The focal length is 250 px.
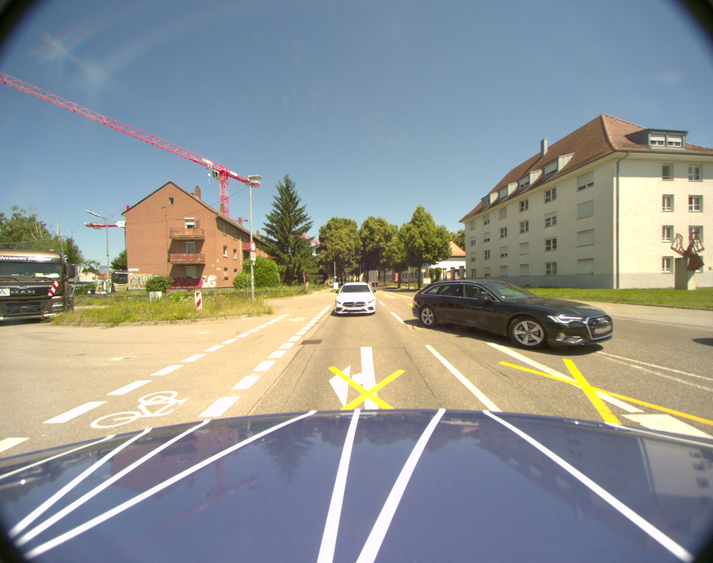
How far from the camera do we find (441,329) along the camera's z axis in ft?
23.4

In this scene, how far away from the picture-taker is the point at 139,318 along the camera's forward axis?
33.9ft

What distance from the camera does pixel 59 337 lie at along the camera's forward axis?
893cm

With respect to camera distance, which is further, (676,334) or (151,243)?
(151,243)

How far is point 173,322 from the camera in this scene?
1016 centimetres

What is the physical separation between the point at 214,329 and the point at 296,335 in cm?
388

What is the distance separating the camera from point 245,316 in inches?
447

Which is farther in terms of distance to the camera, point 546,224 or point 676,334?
point 546,224

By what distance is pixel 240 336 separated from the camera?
8.03m

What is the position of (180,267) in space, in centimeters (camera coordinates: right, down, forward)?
(-1990, -192, 2814)

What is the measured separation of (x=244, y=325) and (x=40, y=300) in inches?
391

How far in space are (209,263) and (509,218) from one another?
38517 millimetres

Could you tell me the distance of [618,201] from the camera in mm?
21178

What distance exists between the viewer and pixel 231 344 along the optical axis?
23.2 ft

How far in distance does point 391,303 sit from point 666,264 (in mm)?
25649

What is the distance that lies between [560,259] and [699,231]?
34.0 ft

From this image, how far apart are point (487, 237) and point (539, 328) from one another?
38772mm

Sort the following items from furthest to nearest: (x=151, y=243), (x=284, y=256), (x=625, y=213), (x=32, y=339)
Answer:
1. (x=284, y=256)
2. (x=151, y=243)
3. (x=625, y=213)
4. (x=32, y=339)

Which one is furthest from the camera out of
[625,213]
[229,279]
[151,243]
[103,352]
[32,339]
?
[229,279]

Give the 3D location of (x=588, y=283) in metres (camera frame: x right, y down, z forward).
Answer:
(21.81, -0.07, 23.70)

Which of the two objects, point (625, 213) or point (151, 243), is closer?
point (625, 213)

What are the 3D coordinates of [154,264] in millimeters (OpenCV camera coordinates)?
(-22618, -2255, 27814)

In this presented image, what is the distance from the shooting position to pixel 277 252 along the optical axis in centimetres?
3511
